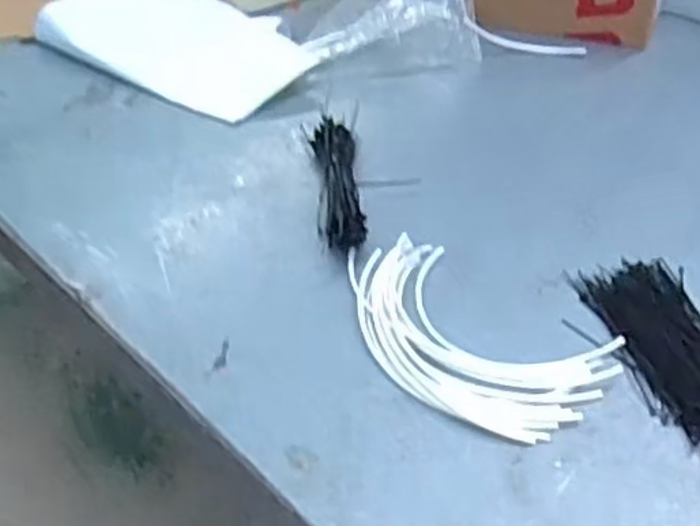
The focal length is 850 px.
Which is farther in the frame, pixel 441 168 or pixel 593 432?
pixel 441 168

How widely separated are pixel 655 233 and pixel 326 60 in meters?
0.397

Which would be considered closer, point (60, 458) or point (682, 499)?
point (682, 499)

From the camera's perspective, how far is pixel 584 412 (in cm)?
58.0

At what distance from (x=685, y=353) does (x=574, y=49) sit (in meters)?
0.443

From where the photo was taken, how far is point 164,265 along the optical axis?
71.7 cm

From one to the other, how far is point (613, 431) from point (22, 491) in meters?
0.763

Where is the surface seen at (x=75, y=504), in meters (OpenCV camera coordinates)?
(-0.327, 0.288, 1.025)

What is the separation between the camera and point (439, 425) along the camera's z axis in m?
0.577

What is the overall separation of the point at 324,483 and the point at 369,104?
1.601ft

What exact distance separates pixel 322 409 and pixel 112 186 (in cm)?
32.6

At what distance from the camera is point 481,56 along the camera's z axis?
0.927 metres

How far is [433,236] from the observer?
728 mm

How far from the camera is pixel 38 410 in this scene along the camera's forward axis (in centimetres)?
113.1

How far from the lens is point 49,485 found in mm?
1048

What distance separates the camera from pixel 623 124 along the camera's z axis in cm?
84.5

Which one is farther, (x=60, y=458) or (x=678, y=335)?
(x=60, y=458)

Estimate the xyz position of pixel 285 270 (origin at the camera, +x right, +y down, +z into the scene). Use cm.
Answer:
(-5.3, 0.6, 70.7)

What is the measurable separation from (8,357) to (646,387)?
938 mm

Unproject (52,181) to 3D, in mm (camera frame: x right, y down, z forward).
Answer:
(-274, -75, 792)

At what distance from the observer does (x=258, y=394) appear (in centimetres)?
60.9

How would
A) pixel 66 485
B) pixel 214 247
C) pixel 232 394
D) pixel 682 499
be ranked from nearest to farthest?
pixel 682 499
pixel 232 394
pixel 214 247
pixel 66 485

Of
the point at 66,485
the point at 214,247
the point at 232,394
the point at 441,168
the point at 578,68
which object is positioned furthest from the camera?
the point at 66,485
